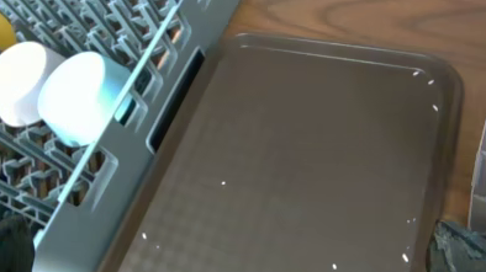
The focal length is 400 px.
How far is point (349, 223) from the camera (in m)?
0.382
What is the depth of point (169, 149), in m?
0.480
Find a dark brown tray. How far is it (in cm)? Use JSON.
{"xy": [275, 243], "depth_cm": 39.3}
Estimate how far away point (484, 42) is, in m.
0.440
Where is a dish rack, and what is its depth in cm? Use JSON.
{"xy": [177, 8], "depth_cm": 47.3}
